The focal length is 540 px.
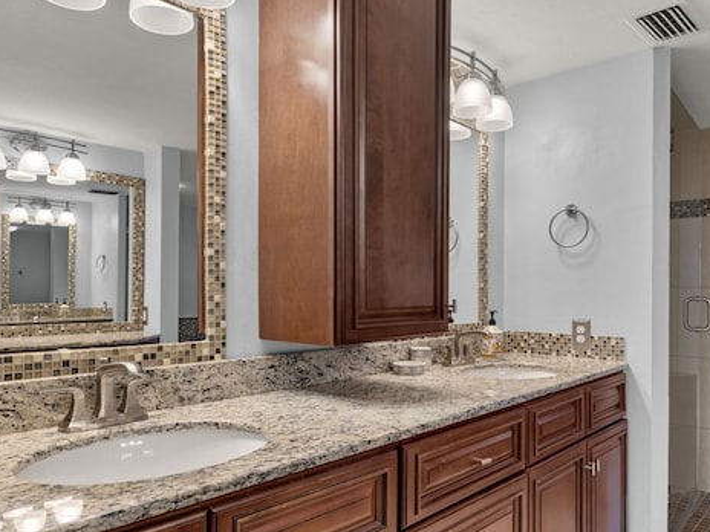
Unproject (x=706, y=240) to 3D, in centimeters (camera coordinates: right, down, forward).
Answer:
(230, -17, 344)

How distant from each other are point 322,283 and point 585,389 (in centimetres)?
117

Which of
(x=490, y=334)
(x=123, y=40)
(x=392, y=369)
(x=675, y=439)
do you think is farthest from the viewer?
(x=675, y=439)

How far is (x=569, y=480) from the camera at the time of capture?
1.86m

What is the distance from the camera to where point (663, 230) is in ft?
7.56

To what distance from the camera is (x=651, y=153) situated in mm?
2305

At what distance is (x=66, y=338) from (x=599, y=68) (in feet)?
7.96

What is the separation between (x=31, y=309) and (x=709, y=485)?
3.83m

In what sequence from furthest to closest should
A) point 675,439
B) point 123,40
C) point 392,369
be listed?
point 675,439 > point 392,369 > point 123,40

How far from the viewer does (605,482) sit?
82.2 inches

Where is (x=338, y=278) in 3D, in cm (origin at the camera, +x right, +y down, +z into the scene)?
(-4, 4, 143)

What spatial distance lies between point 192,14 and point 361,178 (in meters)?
0.65

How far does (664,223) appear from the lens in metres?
2.31

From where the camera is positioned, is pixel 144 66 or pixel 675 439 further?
pixel 675 439

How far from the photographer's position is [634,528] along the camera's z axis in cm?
227

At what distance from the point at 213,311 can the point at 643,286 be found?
183 cm

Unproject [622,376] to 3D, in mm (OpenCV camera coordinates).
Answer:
(1155, 480, 2266)

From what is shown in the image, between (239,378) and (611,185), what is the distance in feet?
6.17

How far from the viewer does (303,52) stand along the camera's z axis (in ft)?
5.00

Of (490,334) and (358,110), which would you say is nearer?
(358,110)

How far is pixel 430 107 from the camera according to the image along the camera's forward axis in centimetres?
170

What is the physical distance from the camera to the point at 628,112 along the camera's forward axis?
7.87 feet
